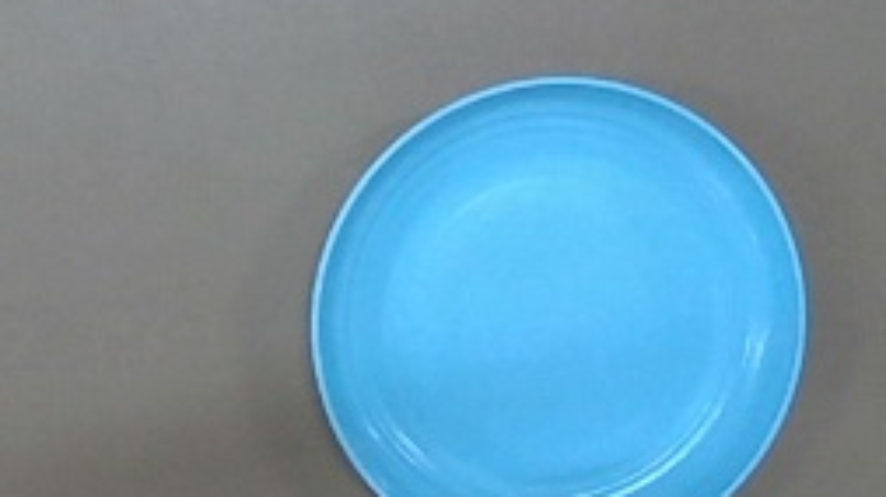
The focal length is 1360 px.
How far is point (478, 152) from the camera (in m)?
0.545
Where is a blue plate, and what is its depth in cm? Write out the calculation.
Position in the image: (558, 288)
Edge pixels: (313, 322), (803, 322)
Span in the image = 803 − 313 = 490 px
True span ≈ 19.5 cm
Depth = focal length × true span ÷ span in the image = 1360 × 19.5 ÷ 490 = 54.1 cm
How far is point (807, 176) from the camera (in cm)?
55.7
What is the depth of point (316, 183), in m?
0.554
